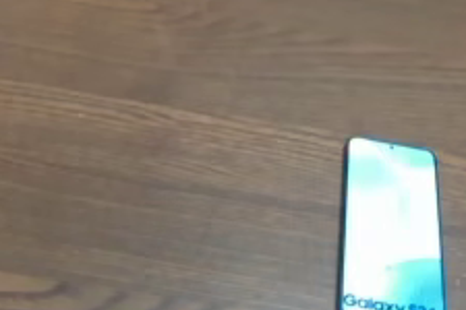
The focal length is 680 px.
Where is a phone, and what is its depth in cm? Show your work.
Pixel: (394, 288)
Endpoints: (341, 233), (439, 238)
Apparent size = √((439 - 341)² + (238 - 233)²) = 98 px
Real size ≈ 7.4 cm
Depth = focal length × real size / apparent size = 680 × 7.4 / 98 = 51.3 cm
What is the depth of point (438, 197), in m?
0.54
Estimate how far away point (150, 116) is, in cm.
54.2
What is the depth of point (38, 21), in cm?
58.9
